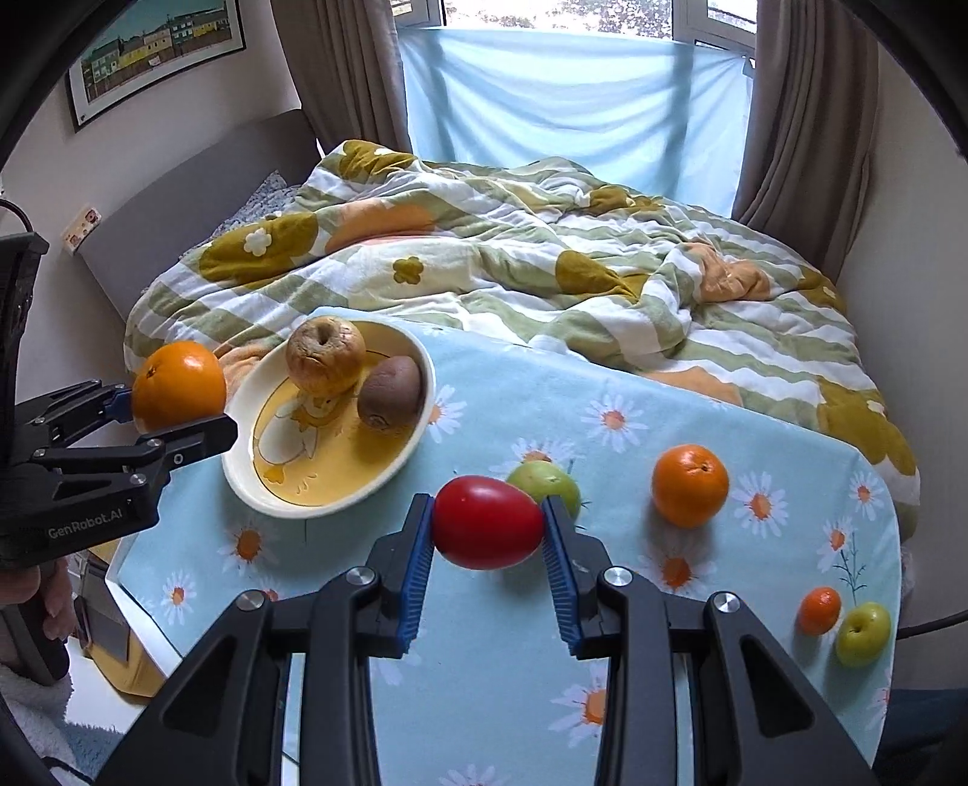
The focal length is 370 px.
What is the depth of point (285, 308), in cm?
69.0
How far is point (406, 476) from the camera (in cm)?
27.5
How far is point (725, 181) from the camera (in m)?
0.962
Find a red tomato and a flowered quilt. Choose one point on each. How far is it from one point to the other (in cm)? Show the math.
Red tomato: at (485, 525), depth: about 10.1 cm
Flowered quilt: at (542, 255), depth: about 67.0 cm
Difference across the image: about 35.6 cm
Depth difference = 67.0 - 10.1 = 56.9 cm
Total distance = sqrt(difference across the image^2 + depth difference^2) = sqrt(35.6^2 + 56.9^2) = 67.1 cm
